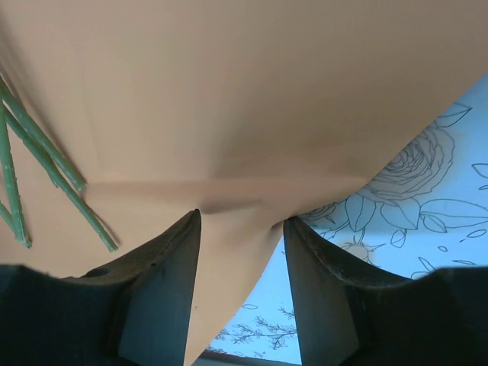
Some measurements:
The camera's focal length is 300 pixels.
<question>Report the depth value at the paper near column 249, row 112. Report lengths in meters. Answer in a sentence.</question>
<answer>The camera depth at the paper near column 249, row 112 is 0.128 m.</answer>
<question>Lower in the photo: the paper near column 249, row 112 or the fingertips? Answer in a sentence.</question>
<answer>The fingertips are lower in the photo.</answer>
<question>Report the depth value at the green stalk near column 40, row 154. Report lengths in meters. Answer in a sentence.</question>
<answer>The camera depth at the green stalk near column 40, row 154 is 0.185 m.</answer>
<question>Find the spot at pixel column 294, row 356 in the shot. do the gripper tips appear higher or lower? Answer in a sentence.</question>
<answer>In the shot, the gripper tips appear higher than the spot at pixel column 294, row 356.</answer>
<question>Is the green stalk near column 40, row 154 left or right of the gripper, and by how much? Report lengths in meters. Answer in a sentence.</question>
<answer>For the fingers to line up with the green stalk near column 40, row 154, the hand should shift 0.127 m left.</answer>
